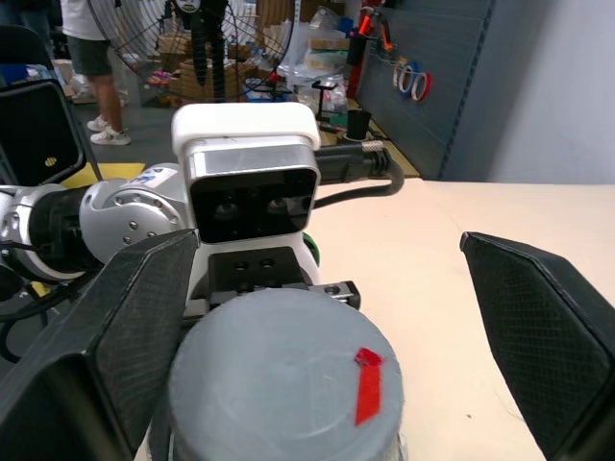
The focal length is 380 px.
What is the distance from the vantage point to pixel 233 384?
7.3 cm

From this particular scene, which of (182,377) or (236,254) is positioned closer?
(182,377)

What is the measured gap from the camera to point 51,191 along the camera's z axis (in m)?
0.261

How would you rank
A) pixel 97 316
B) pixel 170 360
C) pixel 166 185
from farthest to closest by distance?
pixel 166 185 → pixel 170 360 → pixel 97 316

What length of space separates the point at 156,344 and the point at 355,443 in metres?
0.040

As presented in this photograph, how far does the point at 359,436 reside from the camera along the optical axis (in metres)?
0.064

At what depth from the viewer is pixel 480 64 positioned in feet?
3.003

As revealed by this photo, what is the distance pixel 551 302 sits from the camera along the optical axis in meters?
0.067

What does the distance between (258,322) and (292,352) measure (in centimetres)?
1.2

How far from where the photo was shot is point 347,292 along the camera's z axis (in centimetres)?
15.0

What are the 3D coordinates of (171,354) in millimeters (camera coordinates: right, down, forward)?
(-27, 27, 80)

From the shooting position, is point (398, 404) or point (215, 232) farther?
point (215, 232)

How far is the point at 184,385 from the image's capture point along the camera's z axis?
0.245ft

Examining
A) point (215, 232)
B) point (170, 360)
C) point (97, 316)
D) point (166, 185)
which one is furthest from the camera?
point (166, 185)

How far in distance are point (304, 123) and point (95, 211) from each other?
158mm

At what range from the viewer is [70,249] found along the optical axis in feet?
0.776

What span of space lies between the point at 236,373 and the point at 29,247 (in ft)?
0.745

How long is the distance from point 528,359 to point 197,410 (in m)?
0.063

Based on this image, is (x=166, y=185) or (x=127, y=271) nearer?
(x=127, y=271)

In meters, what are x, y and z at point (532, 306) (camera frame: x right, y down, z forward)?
(0.043, 0.015, 0.071)

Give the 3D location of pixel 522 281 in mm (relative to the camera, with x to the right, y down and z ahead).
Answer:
(43, 11, 75)

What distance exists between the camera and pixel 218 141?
4.68 inches
